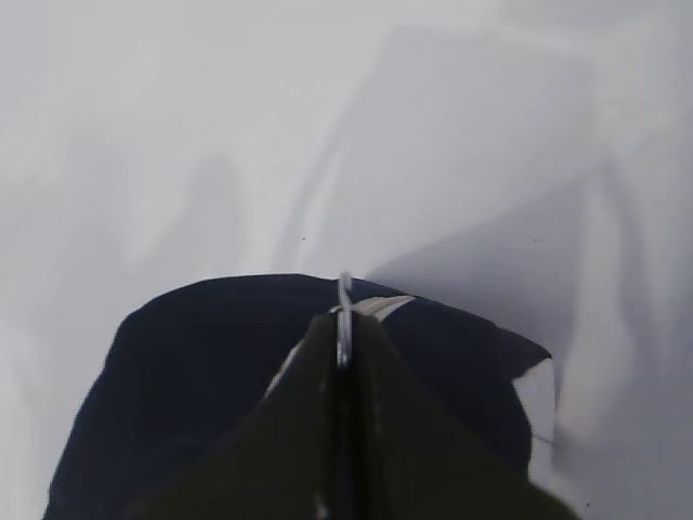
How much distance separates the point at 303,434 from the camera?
0.243 feet

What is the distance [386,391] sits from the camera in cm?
8.6

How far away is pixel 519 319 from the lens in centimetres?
31.3

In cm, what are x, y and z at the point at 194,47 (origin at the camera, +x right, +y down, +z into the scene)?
(-12.1, -15.1, 41.9)

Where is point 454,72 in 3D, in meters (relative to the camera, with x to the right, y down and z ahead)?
(0.069, -0.110, 0.349)

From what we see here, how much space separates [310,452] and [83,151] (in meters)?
0.44

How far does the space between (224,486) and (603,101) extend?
323mm

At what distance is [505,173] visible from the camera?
32.9cm

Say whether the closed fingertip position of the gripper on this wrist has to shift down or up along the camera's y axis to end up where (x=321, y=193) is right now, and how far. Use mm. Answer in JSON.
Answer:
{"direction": "up", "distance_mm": 58}

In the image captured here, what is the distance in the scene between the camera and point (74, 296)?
1.362 feet

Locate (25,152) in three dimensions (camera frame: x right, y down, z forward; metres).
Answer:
(-0.278, -0.075, 0.461)

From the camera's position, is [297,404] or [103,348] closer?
[297,404]

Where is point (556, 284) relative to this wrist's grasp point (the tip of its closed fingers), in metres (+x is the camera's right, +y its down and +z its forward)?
(0.121, 0.000, 0.189)

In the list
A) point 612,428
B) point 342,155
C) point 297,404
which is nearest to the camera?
point 297,404

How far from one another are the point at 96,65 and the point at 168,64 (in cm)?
7.2

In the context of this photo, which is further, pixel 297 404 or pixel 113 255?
pixel 113 255

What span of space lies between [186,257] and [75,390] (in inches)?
5.22

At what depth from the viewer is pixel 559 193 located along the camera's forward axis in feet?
1.04

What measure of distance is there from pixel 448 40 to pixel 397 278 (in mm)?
161

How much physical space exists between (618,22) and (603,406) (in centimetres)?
22.4

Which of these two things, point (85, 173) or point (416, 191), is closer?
point (416, 191)

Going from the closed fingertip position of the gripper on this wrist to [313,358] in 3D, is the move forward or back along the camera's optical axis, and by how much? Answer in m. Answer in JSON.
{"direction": "back", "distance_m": 0.025}

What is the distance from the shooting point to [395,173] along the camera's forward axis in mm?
351

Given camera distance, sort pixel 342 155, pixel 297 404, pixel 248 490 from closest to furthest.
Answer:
pixel 248 490
pixel 297 404
pixel 342 155

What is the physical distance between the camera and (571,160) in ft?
1.04

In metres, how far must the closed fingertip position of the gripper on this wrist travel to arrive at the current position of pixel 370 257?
0.23

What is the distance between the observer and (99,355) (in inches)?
15.70
